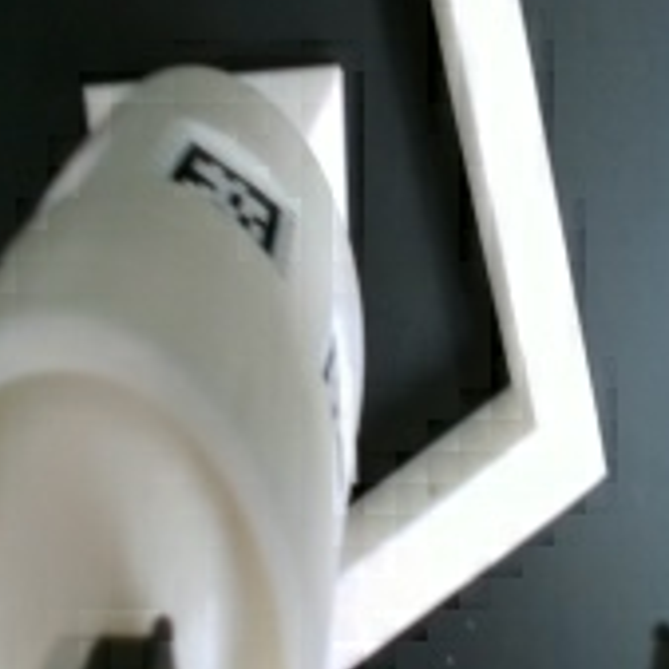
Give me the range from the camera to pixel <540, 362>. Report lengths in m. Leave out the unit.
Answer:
0.211
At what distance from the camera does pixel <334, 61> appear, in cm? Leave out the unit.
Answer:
22.5
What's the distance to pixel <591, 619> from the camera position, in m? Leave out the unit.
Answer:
0.258
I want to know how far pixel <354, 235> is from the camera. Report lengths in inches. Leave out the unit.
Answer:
9.2
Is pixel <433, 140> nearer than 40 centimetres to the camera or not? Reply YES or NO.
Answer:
YES
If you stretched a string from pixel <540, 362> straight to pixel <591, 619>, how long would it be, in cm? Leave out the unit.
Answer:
8.7
